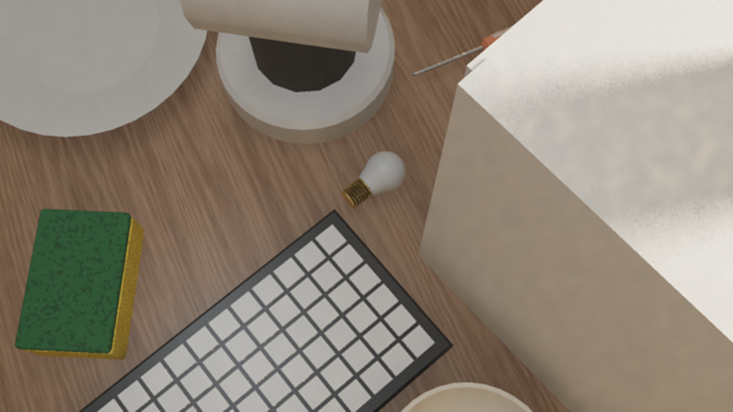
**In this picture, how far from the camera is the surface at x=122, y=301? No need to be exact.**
53 cm.

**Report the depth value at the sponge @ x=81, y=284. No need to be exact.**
52 cm.

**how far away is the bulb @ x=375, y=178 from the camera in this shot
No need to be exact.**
56 cm.

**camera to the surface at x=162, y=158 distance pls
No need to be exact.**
59 cm.

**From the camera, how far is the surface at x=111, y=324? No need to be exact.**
51 cm.

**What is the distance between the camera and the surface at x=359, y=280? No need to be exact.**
55 cm.

